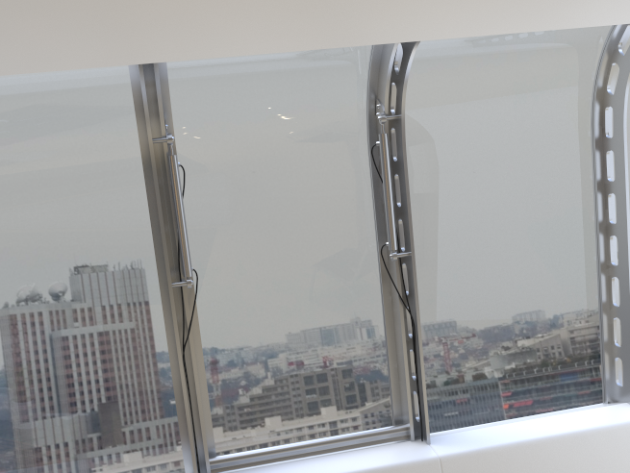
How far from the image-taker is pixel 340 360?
5.77 metres

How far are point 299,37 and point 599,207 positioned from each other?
2.83m

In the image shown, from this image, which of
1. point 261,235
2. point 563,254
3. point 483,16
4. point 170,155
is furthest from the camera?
point 563,254

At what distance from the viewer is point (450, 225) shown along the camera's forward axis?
5824 mm

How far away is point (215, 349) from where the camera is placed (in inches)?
221

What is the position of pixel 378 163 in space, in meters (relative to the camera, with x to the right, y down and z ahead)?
(0.42, -0.48, 5.64)

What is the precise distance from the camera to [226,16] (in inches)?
153

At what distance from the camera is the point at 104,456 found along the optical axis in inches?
218

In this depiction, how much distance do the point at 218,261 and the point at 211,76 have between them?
46.4 inches

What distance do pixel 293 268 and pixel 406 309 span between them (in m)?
0.81

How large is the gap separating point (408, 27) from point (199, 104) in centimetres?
156

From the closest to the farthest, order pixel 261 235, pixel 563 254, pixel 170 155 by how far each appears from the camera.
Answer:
pixel 170 155 < pixel 261 235 < pixel 563 254

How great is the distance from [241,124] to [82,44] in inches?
63.8

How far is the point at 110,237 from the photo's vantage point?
541 centimetres

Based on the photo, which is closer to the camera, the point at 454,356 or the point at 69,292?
the point at 69,292

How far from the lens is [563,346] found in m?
6.08

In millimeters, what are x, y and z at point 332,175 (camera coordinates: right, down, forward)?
(115, -399, 5633)

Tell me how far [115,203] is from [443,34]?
229 cm

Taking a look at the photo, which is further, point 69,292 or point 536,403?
point 536,403

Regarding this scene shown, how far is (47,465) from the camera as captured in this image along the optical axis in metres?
5.47

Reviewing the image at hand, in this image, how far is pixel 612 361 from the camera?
6.13 meters

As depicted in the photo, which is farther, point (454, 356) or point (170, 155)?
point (454, 356)

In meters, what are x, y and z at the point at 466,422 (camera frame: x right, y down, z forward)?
(1.08, 1.33, 5.99)
